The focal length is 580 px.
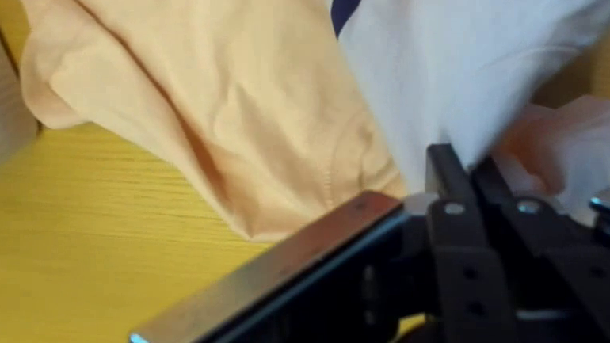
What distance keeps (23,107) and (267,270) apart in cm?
32.1

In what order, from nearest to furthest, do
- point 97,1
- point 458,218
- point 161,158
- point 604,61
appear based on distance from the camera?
point 458,218
point 604,61
point 97,1
point 161,158

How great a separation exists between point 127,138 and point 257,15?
113mm

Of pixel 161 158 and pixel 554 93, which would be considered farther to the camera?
pixel 161 158

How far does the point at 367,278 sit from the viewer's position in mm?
119

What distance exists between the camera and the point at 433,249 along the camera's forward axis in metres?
0.11

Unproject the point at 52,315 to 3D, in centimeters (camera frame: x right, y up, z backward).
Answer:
(-18.2, -10.4, -45.3)

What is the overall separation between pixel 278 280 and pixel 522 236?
0.164ft

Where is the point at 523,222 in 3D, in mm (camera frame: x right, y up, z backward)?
(46, -11, -121)

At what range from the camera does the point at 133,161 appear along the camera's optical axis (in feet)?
1.24

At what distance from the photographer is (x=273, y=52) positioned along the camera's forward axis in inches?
12.20

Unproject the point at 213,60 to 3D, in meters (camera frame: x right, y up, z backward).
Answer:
(-0.049, 0.060, -0.318)

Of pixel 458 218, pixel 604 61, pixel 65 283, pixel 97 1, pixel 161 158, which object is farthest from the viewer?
pixel 65 283

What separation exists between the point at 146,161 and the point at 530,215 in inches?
11.51

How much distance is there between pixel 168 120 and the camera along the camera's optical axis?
33.9 cm

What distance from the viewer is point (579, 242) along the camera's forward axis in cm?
11.0

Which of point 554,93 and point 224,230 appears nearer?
point 554,93

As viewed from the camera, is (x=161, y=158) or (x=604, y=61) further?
(x=161, y=158)

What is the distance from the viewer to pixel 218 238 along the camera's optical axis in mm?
384

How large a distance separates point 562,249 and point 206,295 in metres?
0.06

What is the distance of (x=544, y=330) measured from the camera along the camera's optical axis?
93 millimetres

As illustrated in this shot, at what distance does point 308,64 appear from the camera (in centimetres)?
30.8

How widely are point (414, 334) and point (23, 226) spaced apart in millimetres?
390
